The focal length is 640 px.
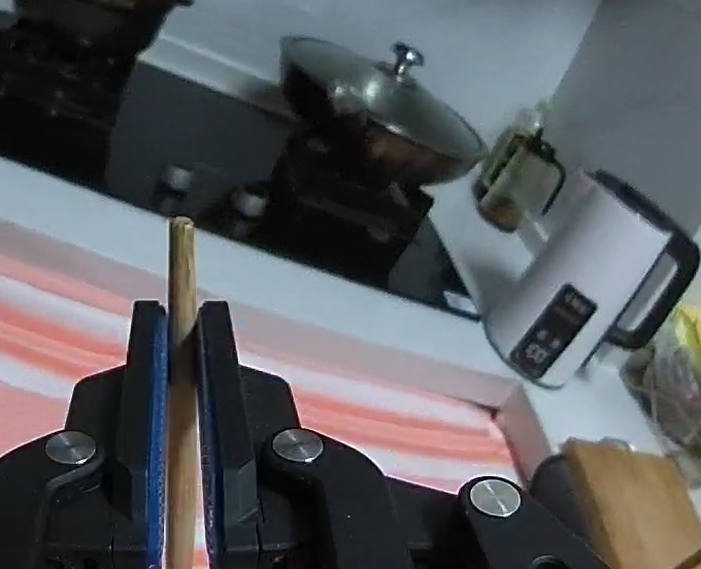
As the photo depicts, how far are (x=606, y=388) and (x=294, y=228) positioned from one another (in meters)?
0.51

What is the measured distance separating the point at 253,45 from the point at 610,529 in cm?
90.7

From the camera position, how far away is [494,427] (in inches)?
29.59

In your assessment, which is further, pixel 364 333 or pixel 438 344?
pixel 438 344

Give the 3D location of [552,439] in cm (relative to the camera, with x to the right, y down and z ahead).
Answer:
(23.3, 17.9, 68.6)

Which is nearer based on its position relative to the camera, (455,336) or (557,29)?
(455,336)

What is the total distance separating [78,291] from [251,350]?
0.572 ft

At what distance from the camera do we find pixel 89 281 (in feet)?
1.80

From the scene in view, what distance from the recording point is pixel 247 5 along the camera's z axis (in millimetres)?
981

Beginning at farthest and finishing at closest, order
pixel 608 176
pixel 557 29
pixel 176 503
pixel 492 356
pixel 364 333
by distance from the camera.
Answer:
pixel 557 29 > pixel 492 356 > pixel 608 176 > pixel 364 333 > pixel 176 503

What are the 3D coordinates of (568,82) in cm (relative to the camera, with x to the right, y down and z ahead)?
(44.4, -36.3, 115.9)

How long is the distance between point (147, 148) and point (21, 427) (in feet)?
1.35

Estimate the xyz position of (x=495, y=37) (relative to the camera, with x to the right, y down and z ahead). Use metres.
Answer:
(0.287, -0.435, 1.103)

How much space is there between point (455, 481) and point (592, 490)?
0.486 feet

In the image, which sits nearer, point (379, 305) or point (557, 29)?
point (379, 305)

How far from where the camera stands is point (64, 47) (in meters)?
0.67

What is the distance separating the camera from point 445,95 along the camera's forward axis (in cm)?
115.5

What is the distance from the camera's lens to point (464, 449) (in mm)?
687

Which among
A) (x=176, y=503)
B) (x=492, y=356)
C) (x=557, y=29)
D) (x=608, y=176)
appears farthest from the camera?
(x=557, y=29)

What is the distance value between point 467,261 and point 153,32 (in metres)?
0.55

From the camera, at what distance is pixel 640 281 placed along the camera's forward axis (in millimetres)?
718

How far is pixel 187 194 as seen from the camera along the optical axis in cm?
69.4

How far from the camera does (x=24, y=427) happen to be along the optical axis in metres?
0.42
